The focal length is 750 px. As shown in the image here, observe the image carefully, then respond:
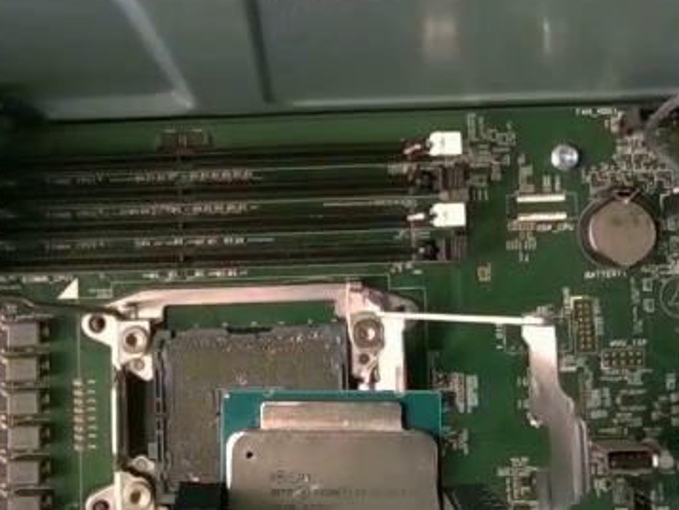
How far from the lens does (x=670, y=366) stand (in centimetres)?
23.9

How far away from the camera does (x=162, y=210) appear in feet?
0.757

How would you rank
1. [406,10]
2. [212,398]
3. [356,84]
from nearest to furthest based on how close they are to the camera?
[406,10] → [356,84] → [212,398]

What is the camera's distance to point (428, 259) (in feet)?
0.767

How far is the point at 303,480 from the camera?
14.8 centimetres

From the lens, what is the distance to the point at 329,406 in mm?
154

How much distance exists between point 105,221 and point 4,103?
46mm

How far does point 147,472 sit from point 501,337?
11.5 centimetres

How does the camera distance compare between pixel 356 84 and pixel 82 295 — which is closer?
pixel 356 84

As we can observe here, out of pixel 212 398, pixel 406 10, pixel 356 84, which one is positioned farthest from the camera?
pixel 212 398

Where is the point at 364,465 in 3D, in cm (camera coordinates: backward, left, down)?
(-14.9, -0.4, 4.0)

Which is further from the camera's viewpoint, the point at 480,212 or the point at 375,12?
the point at 480,212

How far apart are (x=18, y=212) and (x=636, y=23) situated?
180 millimetres

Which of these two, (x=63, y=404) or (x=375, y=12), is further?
(x=63, y=404)

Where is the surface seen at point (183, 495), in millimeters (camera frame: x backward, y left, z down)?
(-144, 30, 45)

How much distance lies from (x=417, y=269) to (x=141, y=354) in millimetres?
88

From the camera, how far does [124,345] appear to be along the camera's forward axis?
0.226 metres

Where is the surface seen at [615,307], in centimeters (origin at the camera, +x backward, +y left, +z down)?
(-23.8, -8.4, 1.6)

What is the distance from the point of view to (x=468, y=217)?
0.237 metres

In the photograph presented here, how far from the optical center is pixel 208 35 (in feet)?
0.513

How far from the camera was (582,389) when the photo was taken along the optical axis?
238 millimetres

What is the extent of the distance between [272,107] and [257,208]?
3.1cm
